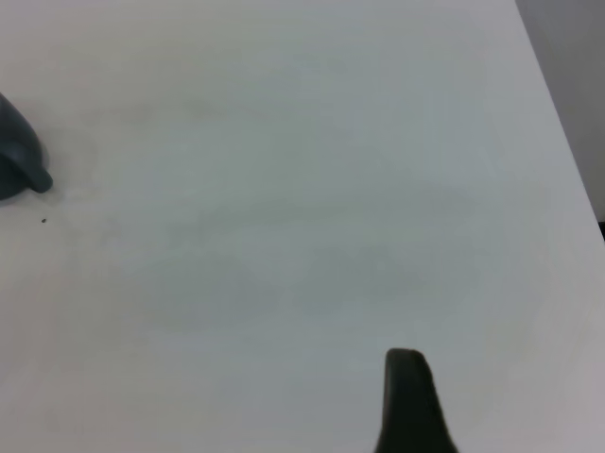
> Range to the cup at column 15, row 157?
20.3 in
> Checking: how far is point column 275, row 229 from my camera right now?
21.1 in
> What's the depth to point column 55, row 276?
20.1 in
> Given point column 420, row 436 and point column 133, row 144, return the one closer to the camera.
point column 420, row 436
